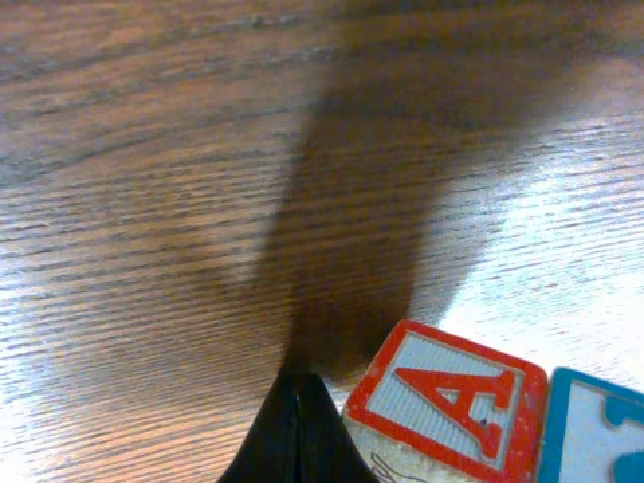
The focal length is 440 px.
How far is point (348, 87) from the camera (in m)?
0.068
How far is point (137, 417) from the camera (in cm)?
9.0
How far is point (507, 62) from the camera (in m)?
0.073
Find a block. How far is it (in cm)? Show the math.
Position in the image: (442, 415)
Endpoints: (352, 394), (541, 425)
Apparent size = √((541 - 352)² + (425 - 394)²) = 192 px
Physical size ≈ 3.4 cm
Distance = focal length · physical size / apparent size = 440 · 3.4 / 192 = 7.8 cm
